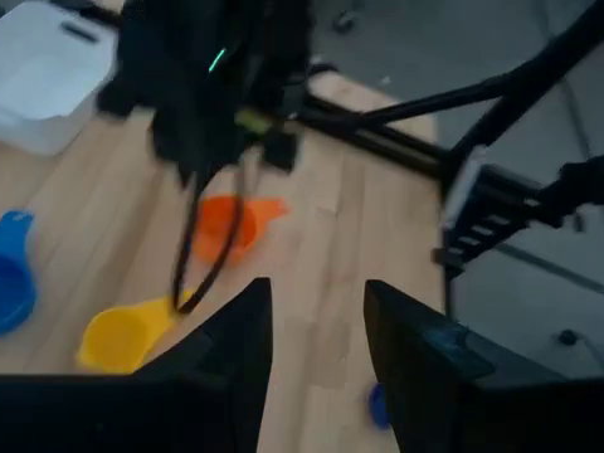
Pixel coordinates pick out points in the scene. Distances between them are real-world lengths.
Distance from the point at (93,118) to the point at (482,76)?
3.03m
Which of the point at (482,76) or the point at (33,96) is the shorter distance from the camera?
The point at (33,96)
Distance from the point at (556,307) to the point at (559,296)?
0.08m
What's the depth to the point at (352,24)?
2.72m
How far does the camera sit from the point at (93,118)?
0.58m
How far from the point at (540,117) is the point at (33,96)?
3.24m
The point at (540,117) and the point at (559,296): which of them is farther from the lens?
The point at (540,117)
